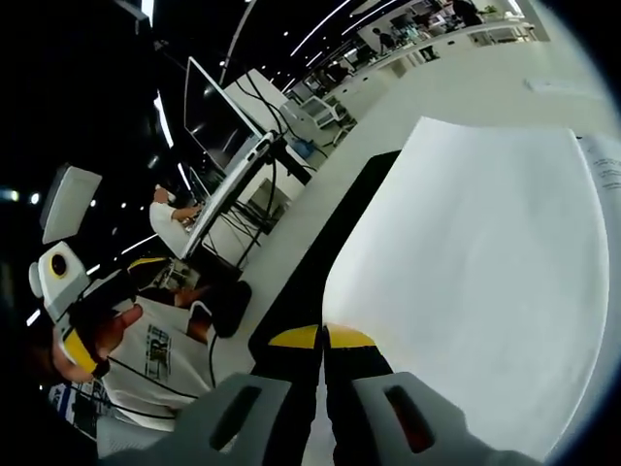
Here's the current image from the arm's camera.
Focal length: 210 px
How much is the distance from pixel (488, 267) to pixel (329, 80)? Measure in centimetres.
It comes to 502.0 centimetres.
Along the viewing direction, how far away is pixel (411, 127)? Measure in centimetres.
Maybe 27.1 centimetres.
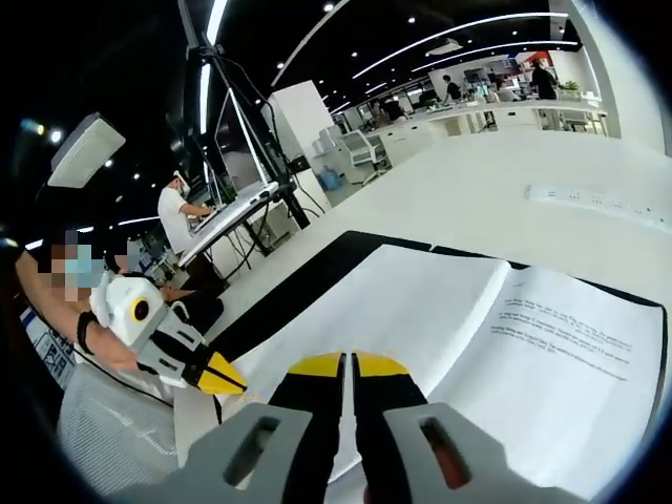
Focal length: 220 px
How much is the distance from pixel (285, 353) to pixel (287, 86)? Measure in centimetres.
It comes to 511.2 centimetres.
Along the viewing direction, how far away is pixel (503, 125)? Measure in centimetres.
Maybe 135.9 centimetres.
